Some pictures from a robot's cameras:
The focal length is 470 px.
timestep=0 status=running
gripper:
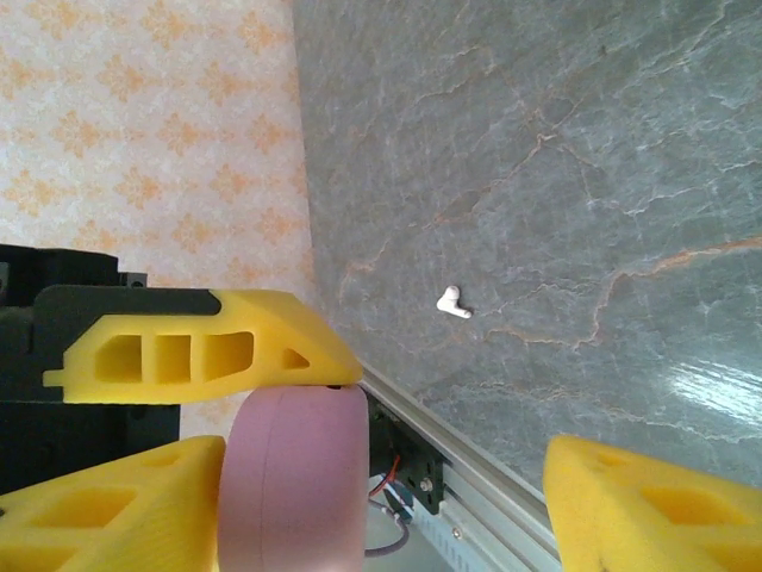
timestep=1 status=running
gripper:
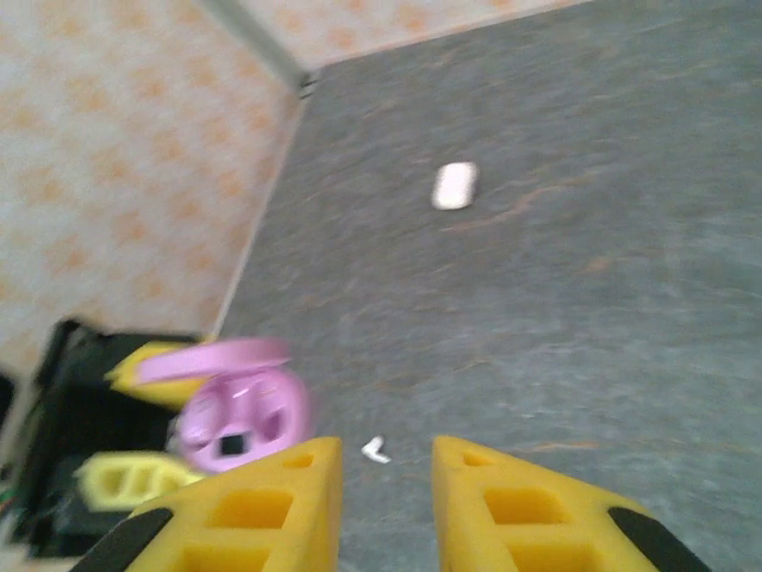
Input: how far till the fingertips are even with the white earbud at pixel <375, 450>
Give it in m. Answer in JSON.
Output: {"value_m": 0.308}
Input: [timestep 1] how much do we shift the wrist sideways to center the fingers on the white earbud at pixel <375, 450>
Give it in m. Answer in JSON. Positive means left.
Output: {"left_m": 0.012}
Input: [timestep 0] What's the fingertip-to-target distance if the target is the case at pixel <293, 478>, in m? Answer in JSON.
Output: {"value_m": 0.020}
